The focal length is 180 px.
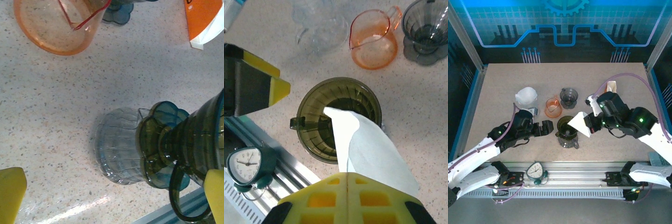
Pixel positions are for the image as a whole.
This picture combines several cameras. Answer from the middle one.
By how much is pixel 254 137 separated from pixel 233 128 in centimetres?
6.9

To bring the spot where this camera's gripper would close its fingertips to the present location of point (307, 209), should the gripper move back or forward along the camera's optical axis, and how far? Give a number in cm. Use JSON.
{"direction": "back", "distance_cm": 3.3}

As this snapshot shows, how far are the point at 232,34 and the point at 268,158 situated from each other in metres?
0.428

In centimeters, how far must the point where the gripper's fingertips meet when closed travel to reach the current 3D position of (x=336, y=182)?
1.5

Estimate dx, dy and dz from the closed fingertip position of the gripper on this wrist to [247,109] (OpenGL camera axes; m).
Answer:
(-0.102, 0.038, -0.111)

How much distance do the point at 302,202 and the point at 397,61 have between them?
38.9 centimetres

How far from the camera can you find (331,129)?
264mm

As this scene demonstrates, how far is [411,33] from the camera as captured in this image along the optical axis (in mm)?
351

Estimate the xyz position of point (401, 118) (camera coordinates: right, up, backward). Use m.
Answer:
(0.132, -0.013, -0.361)

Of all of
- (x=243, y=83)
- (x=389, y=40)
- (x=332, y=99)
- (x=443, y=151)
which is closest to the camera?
(x=243, y=83)

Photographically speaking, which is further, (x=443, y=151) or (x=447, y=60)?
(x=447, y=60)

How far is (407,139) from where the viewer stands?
348 mm

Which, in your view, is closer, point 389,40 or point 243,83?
point 243,83

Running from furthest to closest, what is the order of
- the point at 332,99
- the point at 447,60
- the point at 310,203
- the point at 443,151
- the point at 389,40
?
the point at 389,40
the point at 447,60
the point at 443,151
the point at 332,99
the point at 310,203

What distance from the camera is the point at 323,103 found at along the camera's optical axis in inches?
9.96

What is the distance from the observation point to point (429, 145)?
33.2cm

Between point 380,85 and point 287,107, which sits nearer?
point 380,85

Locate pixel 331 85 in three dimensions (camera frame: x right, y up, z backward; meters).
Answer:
(-0.006, 0.034, -0.239)

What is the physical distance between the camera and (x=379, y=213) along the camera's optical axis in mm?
57

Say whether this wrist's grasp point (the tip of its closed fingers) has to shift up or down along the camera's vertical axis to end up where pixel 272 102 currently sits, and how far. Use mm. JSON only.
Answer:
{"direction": "up", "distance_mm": 47}

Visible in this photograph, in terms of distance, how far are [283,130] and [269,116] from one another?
56 millimetres

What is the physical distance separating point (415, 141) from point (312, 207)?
12.81 inches

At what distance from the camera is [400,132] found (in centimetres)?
35.5

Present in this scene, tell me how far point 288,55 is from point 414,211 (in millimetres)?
495

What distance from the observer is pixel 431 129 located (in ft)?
1.110

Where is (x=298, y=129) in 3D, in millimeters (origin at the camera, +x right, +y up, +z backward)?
(-48, -23, -234)

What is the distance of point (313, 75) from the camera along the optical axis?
45.1 centimetres
